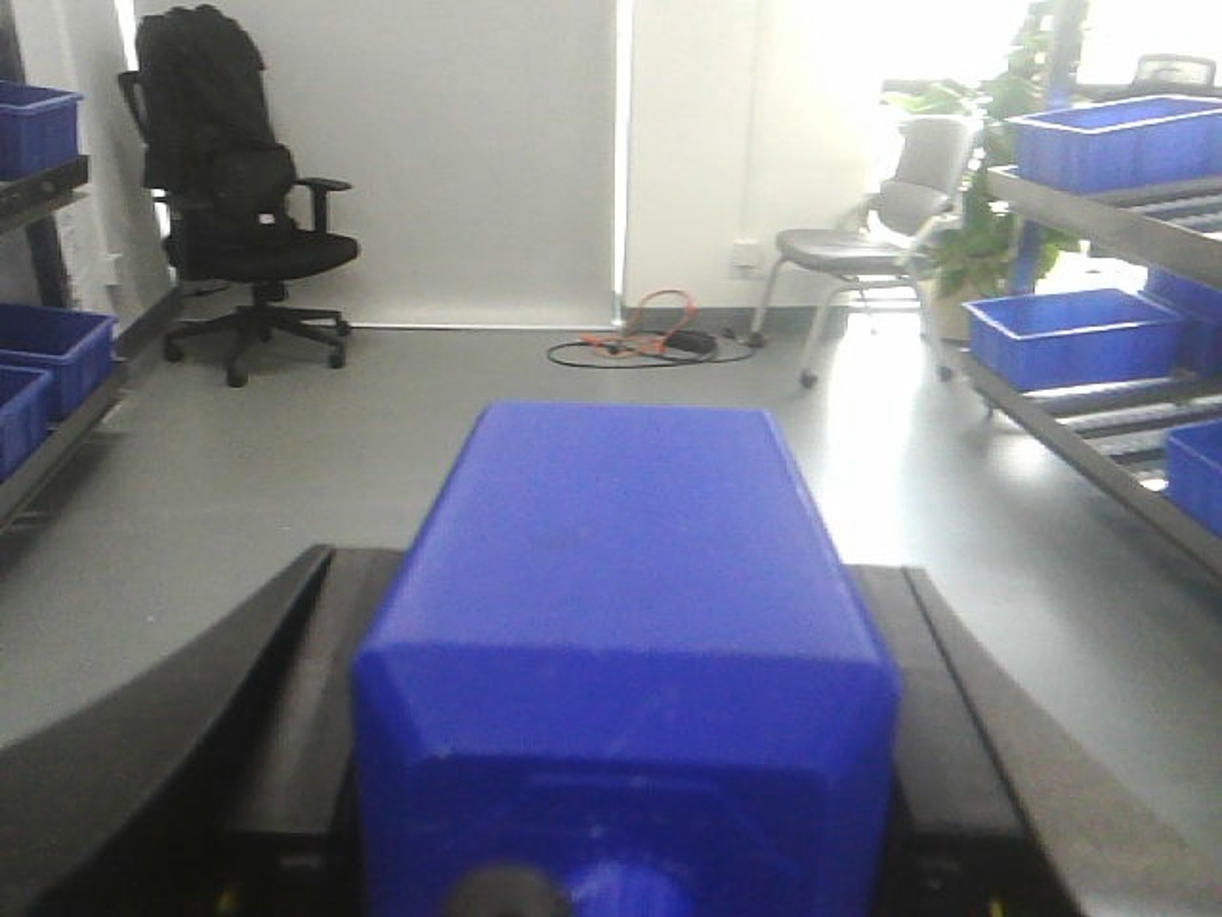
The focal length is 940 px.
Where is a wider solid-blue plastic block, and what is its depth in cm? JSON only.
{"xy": [625, 682], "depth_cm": 7.2}
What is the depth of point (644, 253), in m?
3.511
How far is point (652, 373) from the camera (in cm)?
322.0
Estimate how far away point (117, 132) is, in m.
3.095
